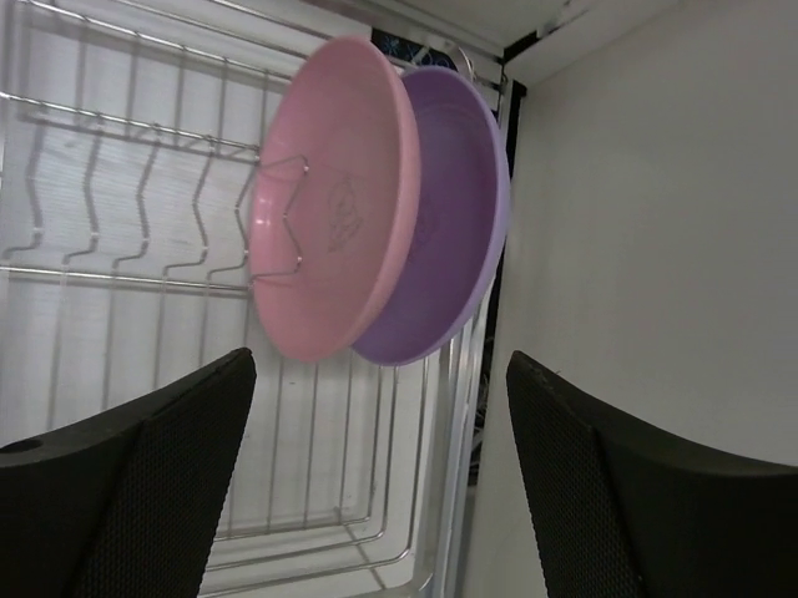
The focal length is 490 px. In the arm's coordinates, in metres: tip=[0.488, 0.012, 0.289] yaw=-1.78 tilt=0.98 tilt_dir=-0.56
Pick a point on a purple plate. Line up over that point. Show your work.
Purple plate: at (464, 204)
Spot straight below the gripper: (239, 326)
Offset right in the picture ~ 0.102 m
Offset up in the picture ~ 0.078 m
Picture right, in the arm's axes = (cos(yaw), sin(yaw)) = (cos(-1.78), sin(-1.78)) = (-0.208, -0.978)
Picture up, in the arm's axes = (-sin(yaw), cos(yaw)) = (0.978, -0.208)
Move = offset right * picture right + offset up * picture up = 0.102 * (-0.208, -0.978) + 0.078 * (0.978, -0.208) = (0.055, -0.116) m
New position = tip + move = (0.488, 0.012) + (0.055, -0.116) = (0.543, -0.104) m
Length of the move = sqrt(0.055**2 + (-0.116)**2) = 0.128 m
Lined up before the move (within 0.02 m)? 0.128 >= 0.02, so no
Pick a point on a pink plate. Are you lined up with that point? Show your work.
Pink plate: at (339, 175)
Spot straight below the gripper: (239, 326)
Offset right in the picture ~ 0.045 m
Offset up in the picture ~ 0.102 m
Picture right, in the arm's axes = (cos(yaw), sin(yaw)) = (cos(-1.78), sin(-1.78)) = (-0.208, -0.978)
Picture up, in the arm's axes = (-sin(yaw), cos(yaw)) = (0.978, -0.208)
Move = offset right * picture right + offset up * picture up = 0.045 * (-0.208, -0.978) + 0.102 * (0.978, -0.208) = (0.090, -0.065) m
New position = tip + move = (0.488, 0.012) + (0.090, -0.065) = (0.578, -0.053) m
Length of the move = sqrt(0.090**2 + (-0.065)**2) = 0.111 m
Lined up (within 0.02 m)? 0.111 >= 0.02, so no
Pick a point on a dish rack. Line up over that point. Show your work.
Dish rack: at (137, 106)
Spot straight below the gripper: (239, 326)
Offset right in the picture ~ -0.075 m
Offset up in the picture ~ 0.161 m
Picture right, in the arm's axes = (cos(yaw), sin(yaw)) = (cos(-1.78), sin(-1.78)) = (-0.208, -0.978)
Picture up, in the arm's axes = (-sin(yaw), cos(yaw)) = (0.978, -0.208)
Move = offset right * picture right + offset up * picture up = -0.075 * (-0.208, -0.978) + 0.161 * (0.978, -0.208) = (0.173, 0.040) m
New position = tip + move = (0.488, 0.012) + (0.173, 0.040) = (0.661, 0.052) m
Length of the move = sqrt(0.173**2 + 0.040**2) = 0.178 m
Lined up before the move (within 0.02 m)? 0.178 >= 0.02, so no
